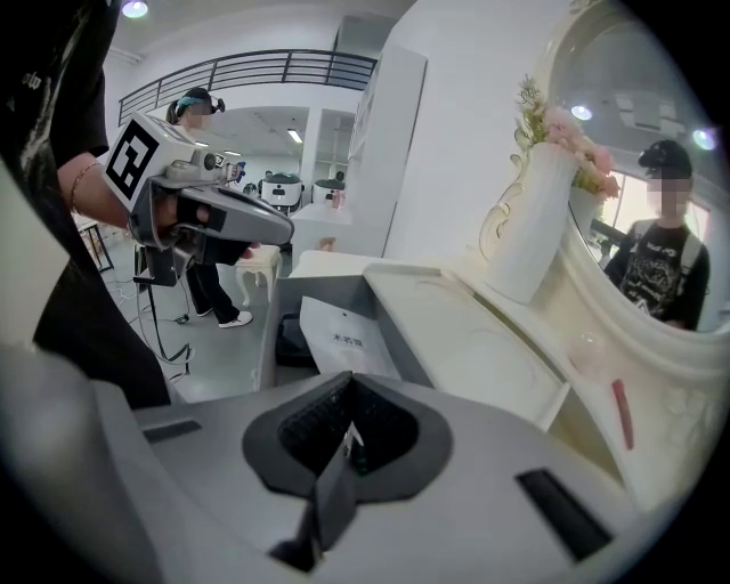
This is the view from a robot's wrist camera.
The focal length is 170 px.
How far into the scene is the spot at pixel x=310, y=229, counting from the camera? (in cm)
96.1 centimeters.
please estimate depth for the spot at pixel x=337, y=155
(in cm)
270.2 centimeters.
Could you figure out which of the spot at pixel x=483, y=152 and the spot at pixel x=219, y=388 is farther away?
The spot at pixel x=219, y=388.
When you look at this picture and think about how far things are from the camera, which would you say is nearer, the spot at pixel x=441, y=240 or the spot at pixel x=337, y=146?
The spot at pixel x=441, y=240.
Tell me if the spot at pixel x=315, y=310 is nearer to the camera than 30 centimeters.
Yes.
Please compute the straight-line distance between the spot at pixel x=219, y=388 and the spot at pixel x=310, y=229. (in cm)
103.5 centimeters.
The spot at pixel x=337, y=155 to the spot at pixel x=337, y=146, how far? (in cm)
17.1 centimeters.
